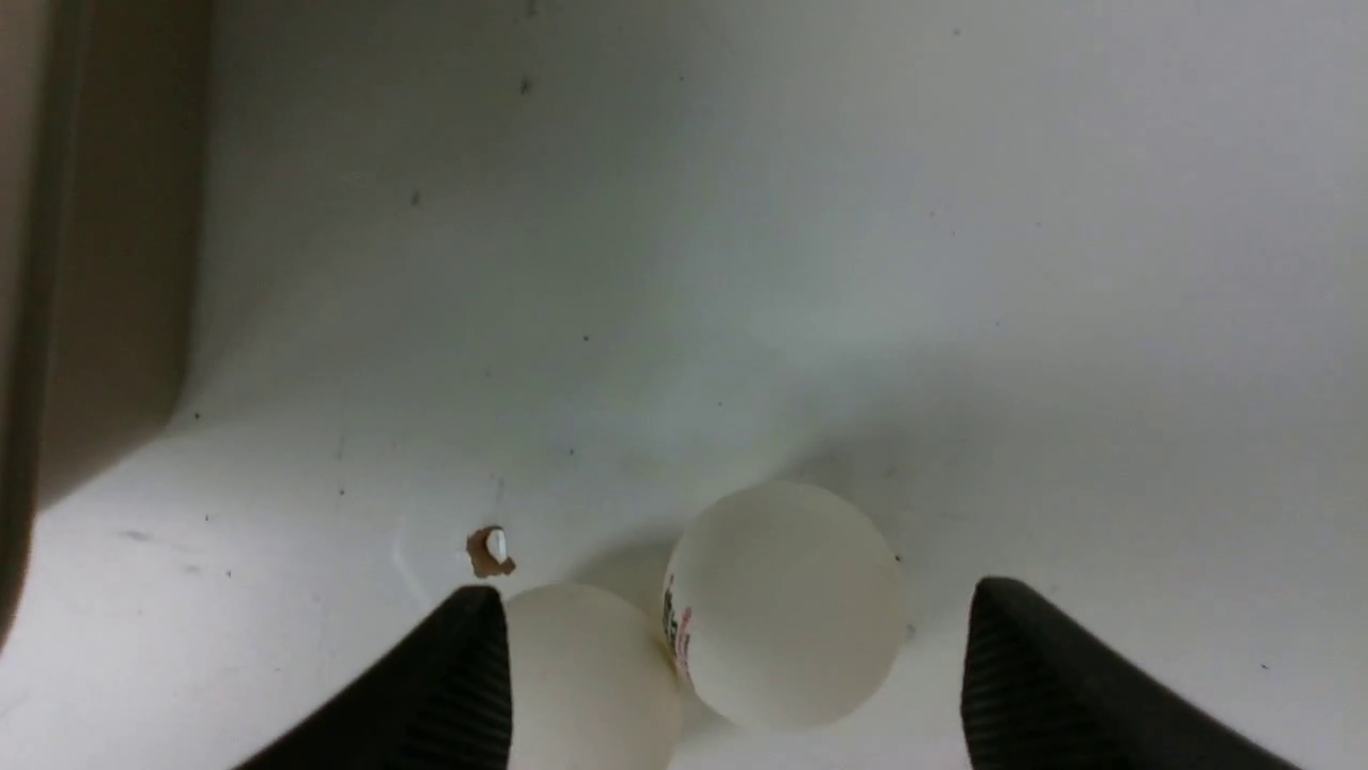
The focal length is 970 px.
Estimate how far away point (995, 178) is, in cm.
18.4
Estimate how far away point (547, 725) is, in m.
0.15
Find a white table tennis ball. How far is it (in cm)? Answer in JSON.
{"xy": [786, 616], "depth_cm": 15.1}
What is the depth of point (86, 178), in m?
0.12
